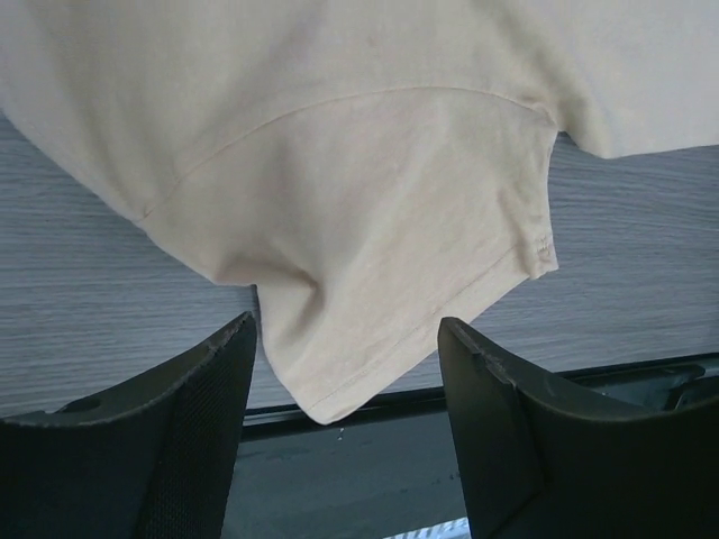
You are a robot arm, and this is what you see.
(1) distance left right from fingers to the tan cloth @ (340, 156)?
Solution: 0.5 centimeters to the left
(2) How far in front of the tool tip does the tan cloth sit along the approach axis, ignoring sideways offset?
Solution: 8.9 centimeters
